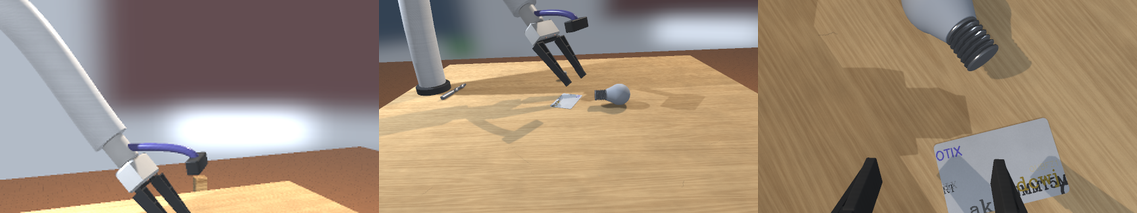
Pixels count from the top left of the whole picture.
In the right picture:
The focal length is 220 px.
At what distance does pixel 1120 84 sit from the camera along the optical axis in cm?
16.2

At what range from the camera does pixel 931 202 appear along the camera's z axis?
154 millimetres

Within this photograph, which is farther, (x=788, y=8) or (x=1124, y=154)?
(x=788, y=8)

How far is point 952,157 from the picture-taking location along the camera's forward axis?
0.518 ft

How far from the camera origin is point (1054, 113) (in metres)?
0.161

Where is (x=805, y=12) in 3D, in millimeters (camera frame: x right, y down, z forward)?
(-120, -80, 184)

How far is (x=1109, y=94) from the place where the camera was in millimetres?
161

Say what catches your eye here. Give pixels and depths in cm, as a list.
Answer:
- bulb [953,27]: 13.8 cm
- card [1020,157]: 15.6 cm

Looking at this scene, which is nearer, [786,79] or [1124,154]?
[1124,154]

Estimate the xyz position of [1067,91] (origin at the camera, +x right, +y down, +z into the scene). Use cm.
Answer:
(9.0, -1.1, 16.3)

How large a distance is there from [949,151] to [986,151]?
0.027 m

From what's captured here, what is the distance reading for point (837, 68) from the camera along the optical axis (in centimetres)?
17.4

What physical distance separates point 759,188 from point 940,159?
0.137 meters

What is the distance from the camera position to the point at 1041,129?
15.8 centimetres

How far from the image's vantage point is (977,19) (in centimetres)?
17.5

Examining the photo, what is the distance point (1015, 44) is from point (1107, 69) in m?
0.071

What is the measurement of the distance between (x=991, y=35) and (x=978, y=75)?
34 millimetres
